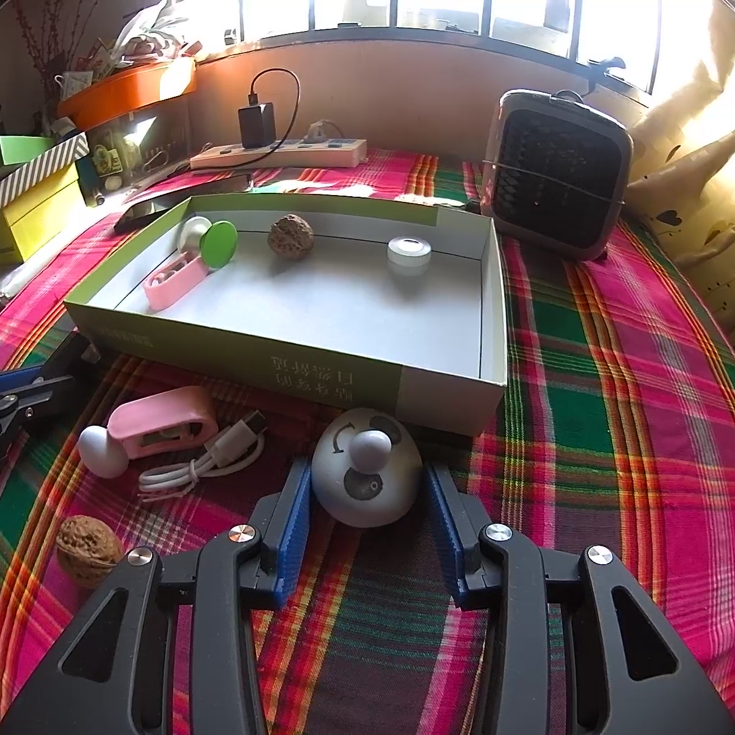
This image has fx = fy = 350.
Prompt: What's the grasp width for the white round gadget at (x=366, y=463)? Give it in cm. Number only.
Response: 3.7

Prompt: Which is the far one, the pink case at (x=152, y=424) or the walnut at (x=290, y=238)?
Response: walnut

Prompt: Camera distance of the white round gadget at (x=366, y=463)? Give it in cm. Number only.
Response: 10.8

